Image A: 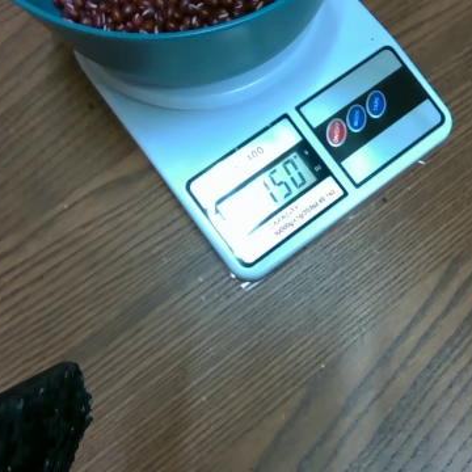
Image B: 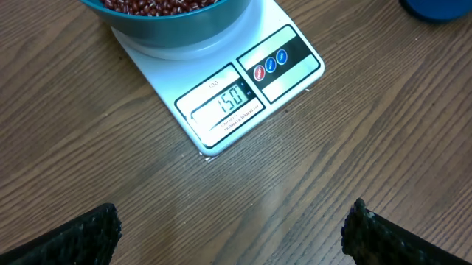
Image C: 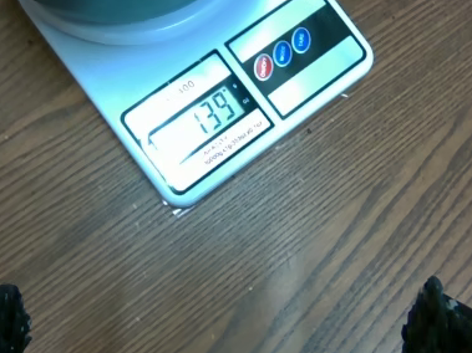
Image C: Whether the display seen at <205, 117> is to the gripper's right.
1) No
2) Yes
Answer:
1
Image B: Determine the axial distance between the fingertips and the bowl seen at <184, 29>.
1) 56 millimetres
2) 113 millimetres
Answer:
2
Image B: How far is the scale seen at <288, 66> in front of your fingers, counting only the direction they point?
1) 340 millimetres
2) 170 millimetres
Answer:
2
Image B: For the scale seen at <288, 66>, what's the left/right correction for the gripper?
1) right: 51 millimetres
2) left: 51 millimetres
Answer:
1
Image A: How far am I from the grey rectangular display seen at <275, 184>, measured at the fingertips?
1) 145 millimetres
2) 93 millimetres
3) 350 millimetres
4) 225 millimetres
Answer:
1
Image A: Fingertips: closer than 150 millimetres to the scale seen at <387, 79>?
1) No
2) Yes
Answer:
1
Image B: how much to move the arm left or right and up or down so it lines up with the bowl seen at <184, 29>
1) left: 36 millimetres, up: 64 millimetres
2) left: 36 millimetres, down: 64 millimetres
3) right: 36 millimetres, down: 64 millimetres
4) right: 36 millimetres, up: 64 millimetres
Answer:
1
